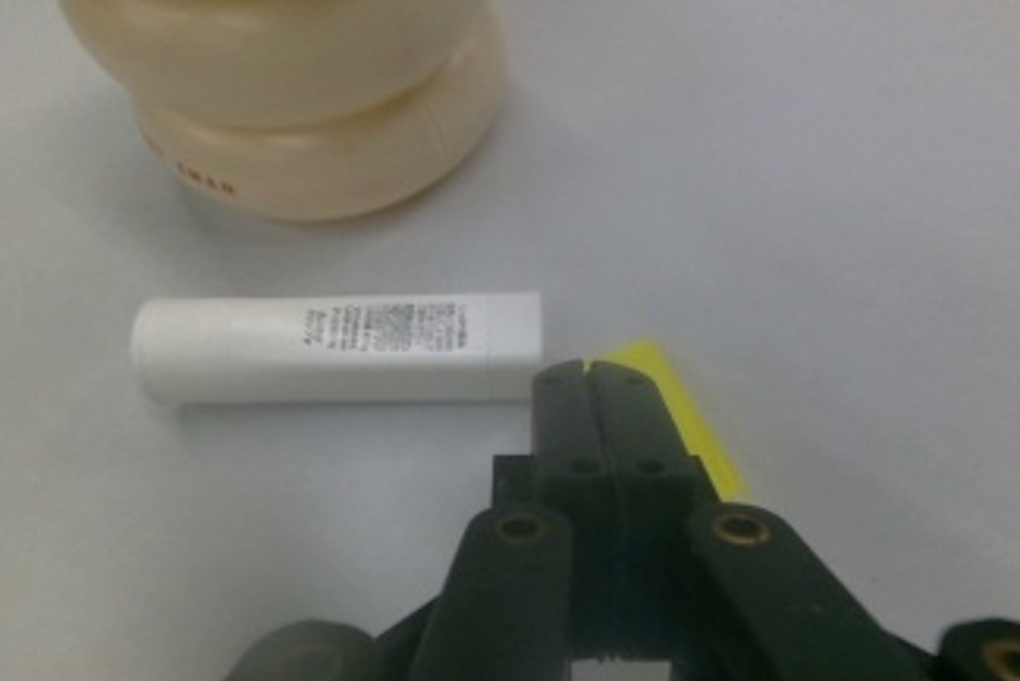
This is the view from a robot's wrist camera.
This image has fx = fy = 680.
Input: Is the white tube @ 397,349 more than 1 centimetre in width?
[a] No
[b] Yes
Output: b
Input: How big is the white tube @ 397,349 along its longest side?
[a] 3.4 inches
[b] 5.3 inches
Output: a
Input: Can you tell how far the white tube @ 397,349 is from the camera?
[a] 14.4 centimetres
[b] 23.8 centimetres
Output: a
